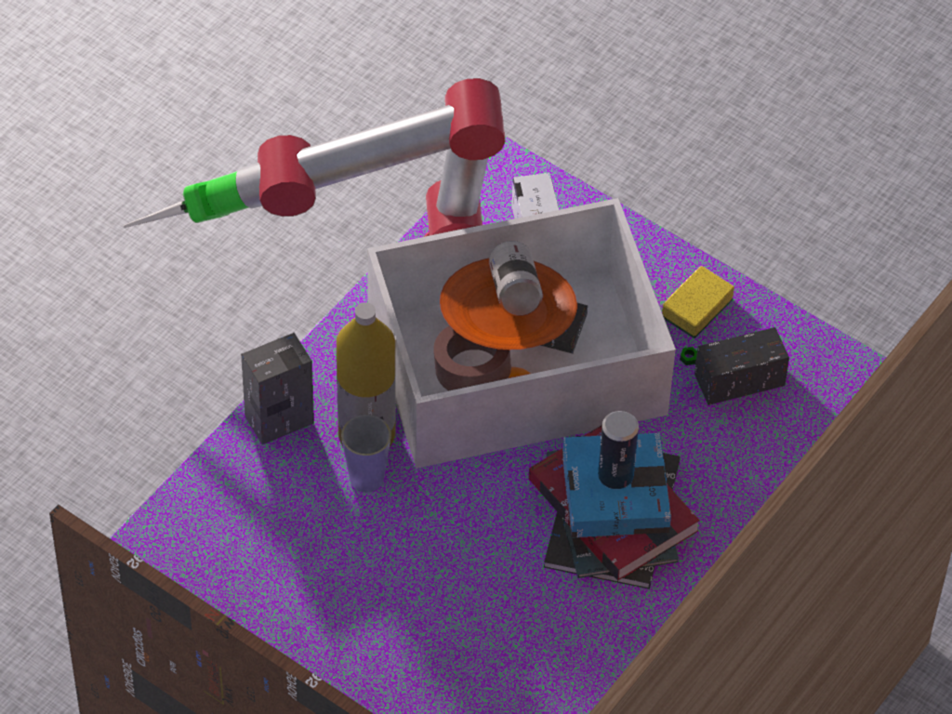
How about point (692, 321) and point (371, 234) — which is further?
point (371, 234)

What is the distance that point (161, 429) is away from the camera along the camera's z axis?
19.487 ft

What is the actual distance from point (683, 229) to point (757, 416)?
1.148 metres

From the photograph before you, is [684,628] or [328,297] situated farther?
[328,297]

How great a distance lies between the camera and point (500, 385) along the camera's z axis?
4948mm

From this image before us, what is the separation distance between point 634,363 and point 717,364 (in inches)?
6.48

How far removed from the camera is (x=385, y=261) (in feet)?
16.788

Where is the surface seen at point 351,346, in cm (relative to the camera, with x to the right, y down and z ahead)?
(-18.1, -1.6, 487.8)

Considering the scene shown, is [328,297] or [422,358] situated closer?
[422,358]

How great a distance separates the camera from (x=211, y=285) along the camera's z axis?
6.131m

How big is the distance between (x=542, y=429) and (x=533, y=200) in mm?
415

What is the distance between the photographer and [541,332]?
505.6 cm

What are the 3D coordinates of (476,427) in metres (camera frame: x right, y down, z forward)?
(0.001, 0.106, 5.017)

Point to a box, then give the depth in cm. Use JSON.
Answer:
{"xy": [614, 505], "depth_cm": 491.3}

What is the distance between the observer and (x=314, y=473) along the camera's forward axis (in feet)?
16.578

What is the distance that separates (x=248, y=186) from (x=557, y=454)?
0.615 m

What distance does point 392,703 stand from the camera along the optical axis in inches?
189.74

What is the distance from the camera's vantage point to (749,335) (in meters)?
5.129
